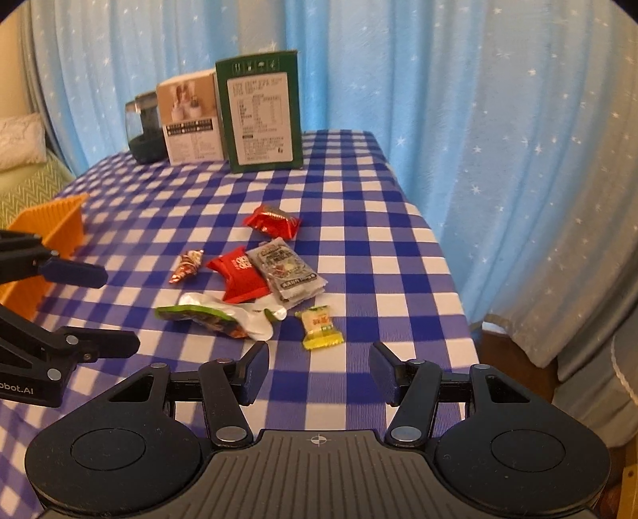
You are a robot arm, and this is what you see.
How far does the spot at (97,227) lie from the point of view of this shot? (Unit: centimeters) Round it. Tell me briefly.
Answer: In this image, the depth of the spot at (97,227) is roughly 39 cm.
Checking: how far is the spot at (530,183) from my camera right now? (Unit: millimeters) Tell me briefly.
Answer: The spot at (530,183) appears at a camera distance of 621 mm.
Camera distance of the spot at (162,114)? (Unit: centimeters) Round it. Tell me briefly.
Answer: The camera sees the spot at (162,114) at a depth of 48 cm.
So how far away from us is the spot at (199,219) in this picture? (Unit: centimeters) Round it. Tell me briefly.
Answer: The z-distance from the camera to the spot at (199,219) is 38 cm.
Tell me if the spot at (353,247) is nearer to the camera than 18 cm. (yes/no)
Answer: no
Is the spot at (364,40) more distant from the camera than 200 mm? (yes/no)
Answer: yes
